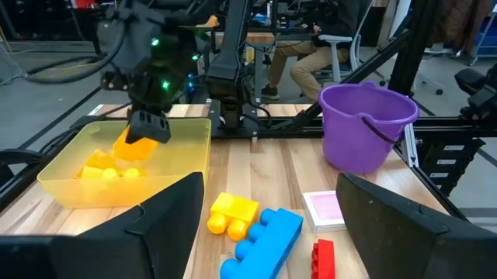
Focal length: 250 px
Query: Determine the physical width of the yellow plastic building brick @ (234, 209). I need it in cm.
Result: ~6.3 cm
Query: For this image, determine the depth of the yellow bin. I need it in cm.
Result: ~52.2 cm
